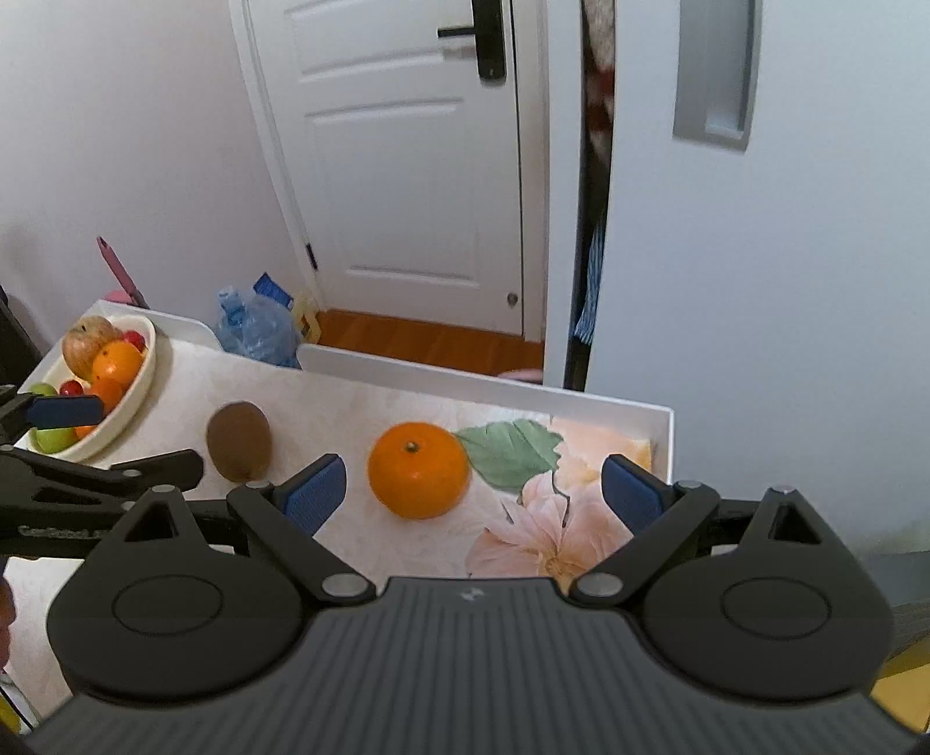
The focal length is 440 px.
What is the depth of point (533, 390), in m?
0.265
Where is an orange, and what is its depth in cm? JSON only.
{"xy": [418, 465], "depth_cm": 22.8}
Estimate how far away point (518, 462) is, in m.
0.265
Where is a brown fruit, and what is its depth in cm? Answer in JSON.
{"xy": [237, 431], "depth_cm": 26.3}
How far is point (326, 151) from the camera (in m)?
1.150
